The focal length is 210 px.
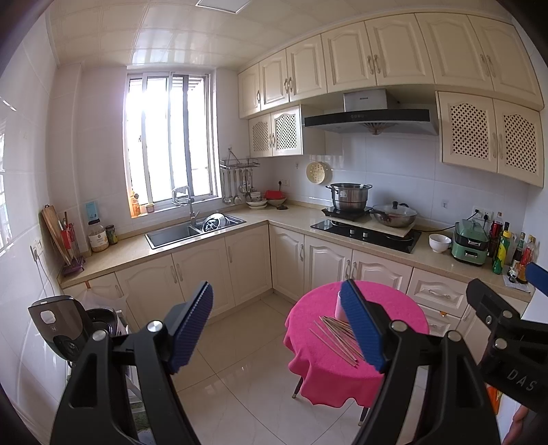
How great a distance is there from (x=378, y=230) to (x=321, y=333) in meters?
0.774

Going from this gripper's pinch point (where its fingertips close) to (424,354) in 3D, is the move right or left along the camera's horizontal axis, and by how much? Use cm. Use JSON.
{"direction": "right", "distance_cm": 6.6}

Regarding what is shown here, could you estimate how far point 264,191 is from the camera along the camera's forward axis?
2311mm

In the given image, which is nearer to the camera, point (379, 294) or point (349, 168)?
point (379, 294)

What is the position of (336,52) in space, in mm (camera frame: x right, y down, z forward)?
(402, -1161, 980)

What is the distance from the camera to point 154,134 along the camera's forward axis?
59.39 inches

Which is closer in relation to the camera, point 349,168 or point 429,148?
point 429,148

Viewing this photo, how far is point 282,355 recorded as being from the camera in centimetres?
124.5

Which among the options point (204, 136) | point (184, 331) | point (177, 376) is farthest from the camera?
point (204, 136)

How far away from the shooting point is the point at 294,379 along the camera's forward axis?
3.440 feet

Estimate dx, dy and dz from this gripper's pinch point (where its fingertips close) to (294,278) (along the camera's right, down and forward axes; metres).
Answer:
(0.158, 0.374, 1.557)

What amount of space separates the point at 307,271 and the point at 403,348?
1.535 metres

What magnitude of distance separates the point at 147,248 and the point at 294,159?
1.601 metres

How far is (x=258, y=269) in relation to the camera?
1.778 m

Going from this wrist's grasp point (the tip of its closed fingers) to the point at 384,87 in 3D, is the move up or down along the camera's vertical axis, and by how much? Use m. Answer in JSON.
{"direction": "up", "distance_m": 0.853}

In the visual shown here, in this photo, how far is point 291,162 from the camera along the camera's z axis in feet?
6.946

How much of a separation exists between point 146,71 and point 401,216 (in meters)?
2.330

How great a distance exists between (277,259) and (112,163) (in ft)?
5.263

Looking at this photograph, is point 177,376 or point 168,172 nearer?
point 177,376

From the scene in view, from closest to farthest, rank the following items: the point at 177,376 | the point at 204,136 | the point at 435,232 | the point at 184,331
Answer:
the point at 184,331, the point at 177,376, the point at 435,232, the point at 204,136

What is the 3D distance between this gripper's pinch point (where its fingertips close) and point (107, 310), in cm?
90.8

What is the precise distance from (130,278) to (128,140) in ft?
3.789

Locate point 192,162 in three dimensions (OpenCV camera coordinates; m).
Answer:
(-0.790, -0.628, 1.840)

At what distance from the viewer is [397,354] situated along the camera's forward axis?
0.062 meters

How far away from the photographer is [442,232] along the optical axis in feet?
3.735

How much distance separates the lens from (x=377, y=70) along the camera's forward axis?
2.789 ft

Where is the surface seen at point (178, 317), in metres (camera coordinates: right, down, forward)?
(-0.048, 0.045, 0.090)
